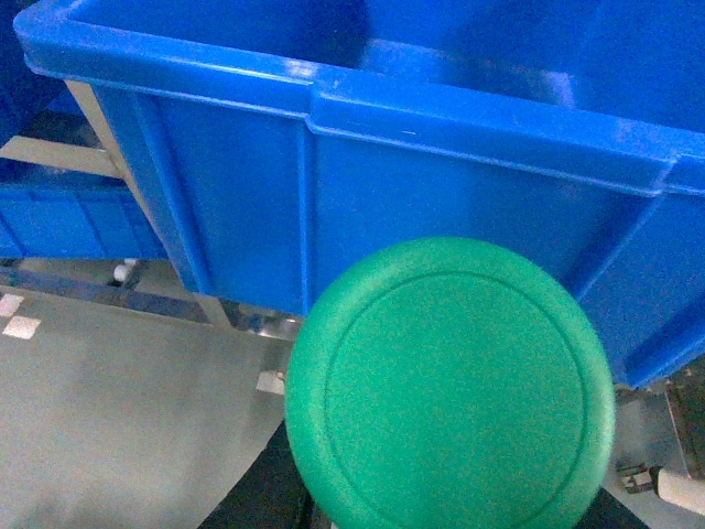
depth to the spot at pixel (364, 67): 54 centimetres
depth to the spot at pixel (306, 76): 15 centimetres
depth to the spot at pixel (162, 119): 18 centimetres
depth to the spot at pixel (431, 379): 6 centimetres
depth to the spot at pixel (654, 152): 14 centimetres
